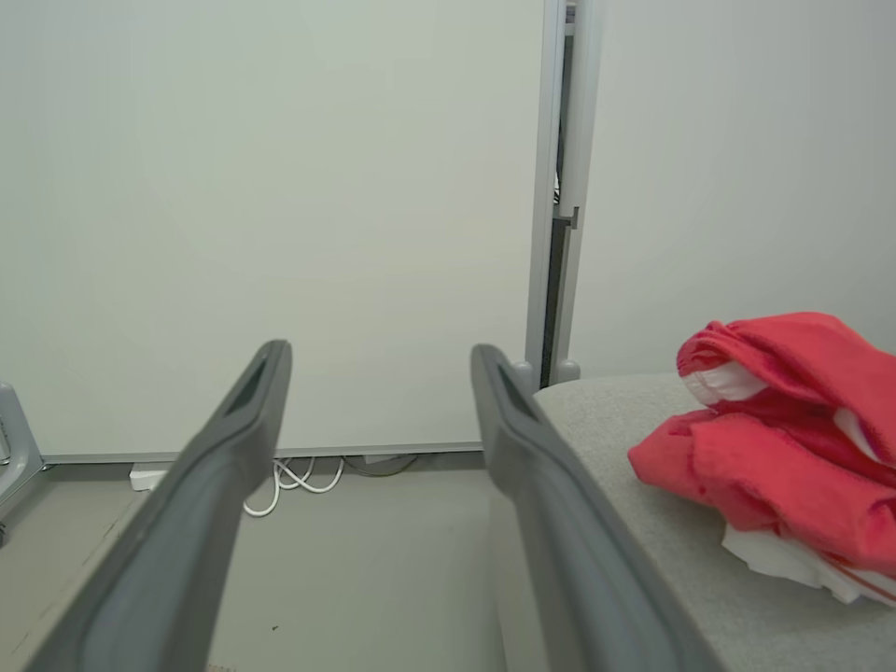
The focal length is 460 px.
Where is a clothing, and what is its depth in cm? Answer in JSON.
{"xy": [817, 439], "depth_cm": 23.2}
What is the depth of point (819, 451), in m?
0.231
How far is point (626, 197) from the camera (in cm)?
68.1
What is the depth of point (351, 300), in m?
0.763
